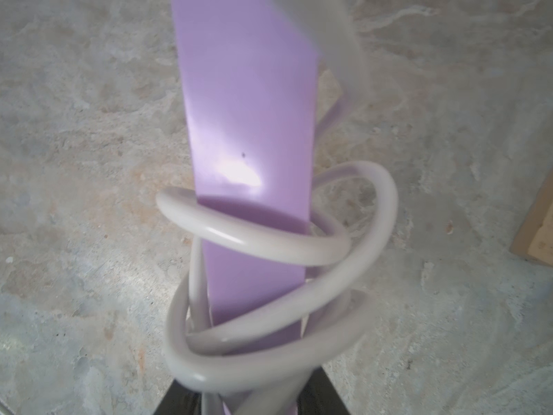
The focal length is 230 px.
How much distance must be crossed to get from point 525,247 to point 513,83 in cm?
13.7

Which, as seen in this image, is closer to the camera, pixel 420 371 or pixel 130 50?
pixel 420 371

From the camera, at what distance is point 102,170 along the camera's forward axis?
235mm

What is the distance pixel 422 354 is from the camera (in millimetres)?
224

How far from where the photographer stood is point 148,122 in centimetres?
23.9

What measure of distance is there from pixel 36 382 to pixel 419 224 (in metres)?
0.428

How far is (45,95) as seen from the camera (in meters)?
0.242

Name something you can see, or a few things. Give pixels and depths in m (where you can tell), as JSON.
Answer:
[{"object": "lilac power strip", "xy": [250, 107], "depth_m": 0.056}, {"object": "marbled tabletop", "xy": [35, 180], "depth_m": 0.234}, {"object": "white cord", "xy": [250, 248]}]

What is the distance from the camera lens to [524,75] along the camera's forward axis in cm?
24.3

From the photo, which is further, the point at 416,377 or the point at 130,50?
the point at 130,50

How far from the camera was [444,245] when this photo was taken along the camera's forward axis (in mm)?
231

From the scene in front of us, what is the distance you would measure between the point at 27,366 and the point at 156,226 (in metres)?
0.209

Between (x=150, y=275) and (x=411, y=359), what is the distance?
0.263m

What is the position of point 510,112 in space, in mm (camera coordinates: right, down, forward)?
(207, -79, 240)

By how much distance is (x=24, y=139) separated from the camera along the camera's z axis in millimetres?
238

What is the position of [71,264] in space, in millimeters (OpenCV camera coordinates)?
(-225, 58, 227)

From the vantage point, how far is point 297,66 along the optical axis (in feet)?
0.178
